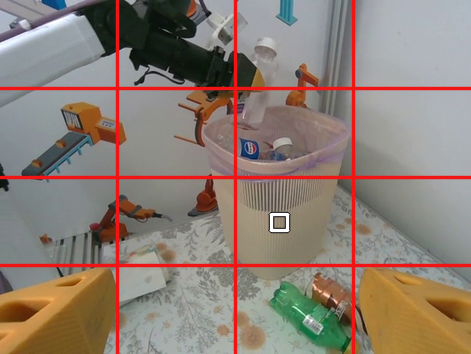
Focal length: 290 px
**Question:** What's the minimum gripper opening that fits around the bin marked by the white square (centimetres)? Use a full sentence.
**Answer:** To fit around the bin marked by the white square, the fingers should spread 23.6 cm.

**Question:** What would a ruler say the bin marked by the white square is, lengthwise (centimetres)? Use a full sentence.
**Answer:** Measured end to end, the bin marked by the white square is approximately 36.5 cm.

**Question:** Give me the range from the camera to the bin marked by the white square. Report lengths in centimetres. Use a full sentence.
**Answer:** The bin marked by the white square has a depth from the camera of 53.3 cm.

